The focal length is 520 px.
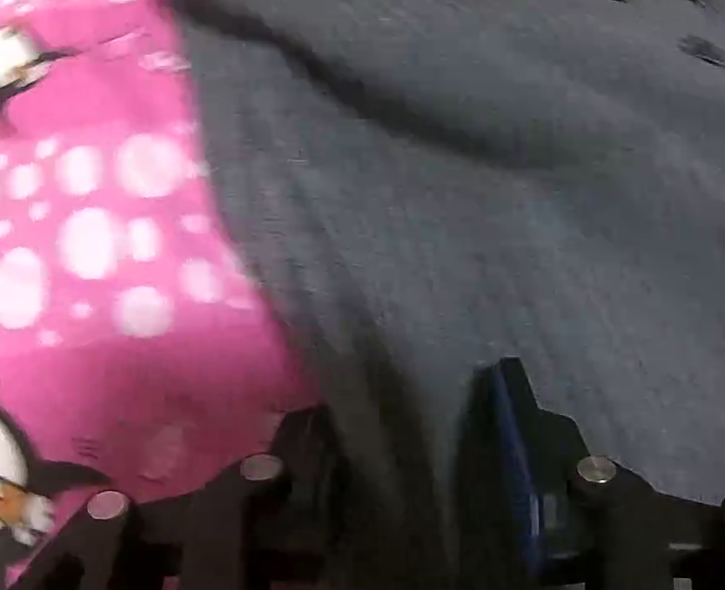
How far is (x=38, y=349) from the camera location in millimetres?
107

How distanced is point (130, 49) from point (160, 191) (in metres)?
0.065

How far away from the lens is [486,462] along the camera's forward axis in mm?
110

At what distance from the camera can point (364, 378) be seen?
11.5cm

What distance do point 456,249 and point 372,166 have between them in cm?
3.3

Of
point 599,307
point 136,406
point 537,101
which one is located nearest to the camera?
point 136,406

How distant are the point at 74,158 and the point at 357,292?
9.3 centimetres

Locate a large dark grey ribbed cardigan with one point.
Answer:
(475, 81)

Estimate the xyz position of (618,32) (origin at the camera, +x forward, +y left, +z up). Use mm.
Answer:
(171, -103, 107)

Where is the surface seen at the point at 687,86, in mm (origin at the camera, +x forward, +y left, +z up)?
(162, -128, 81)

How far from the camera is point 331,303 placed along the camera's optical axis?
0.122m

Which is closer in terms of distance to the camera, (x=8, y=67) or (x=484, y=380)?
(x=484, y=380)

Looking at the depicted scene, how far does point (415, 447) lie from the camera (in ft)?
0.363

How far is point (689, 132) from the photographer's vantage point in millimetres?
164

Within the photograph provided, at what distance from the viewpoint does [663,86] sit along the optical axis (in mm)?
162

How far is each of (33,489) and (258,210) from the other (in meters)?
0.089

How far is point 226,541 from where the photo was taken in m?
0.068

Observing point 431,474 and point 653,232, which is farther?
point 653,232
